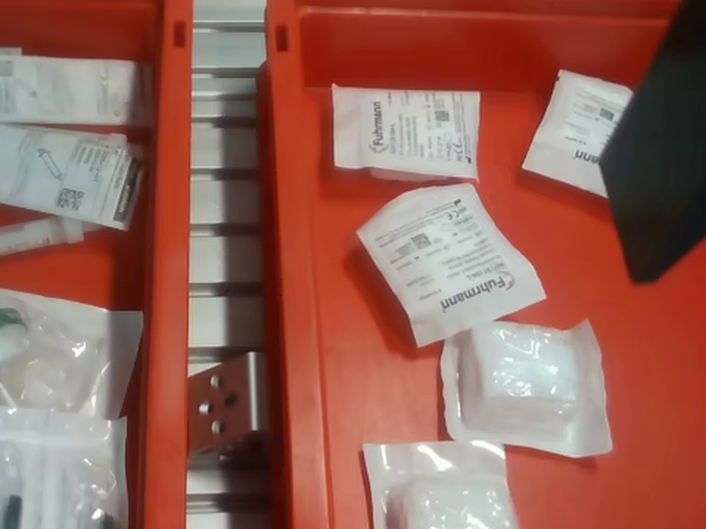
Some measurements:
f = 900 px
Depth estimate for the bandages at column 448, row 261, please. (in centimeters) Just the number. 47.2
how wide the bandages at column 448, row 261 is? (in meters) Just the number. 0.069
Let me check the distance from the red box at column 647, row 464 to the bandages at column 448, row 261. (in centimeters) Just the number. 14.0
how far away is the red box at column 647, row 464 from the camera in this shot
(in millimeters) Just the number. 453
